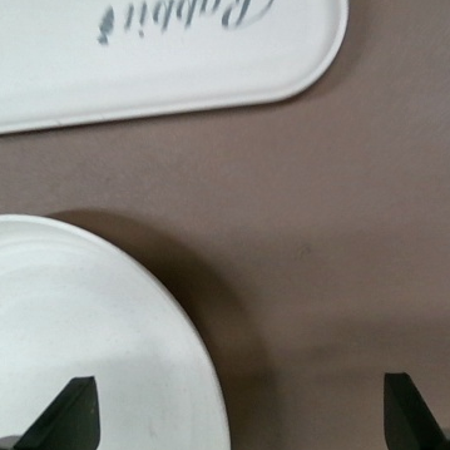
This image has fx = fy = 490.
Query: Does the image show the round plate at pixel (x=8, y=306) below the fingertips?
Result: no
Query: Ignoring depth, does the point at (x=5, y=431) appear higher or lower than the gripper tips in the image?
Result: lower
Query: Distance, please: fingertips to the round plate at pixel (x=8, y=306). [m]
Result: 0.155
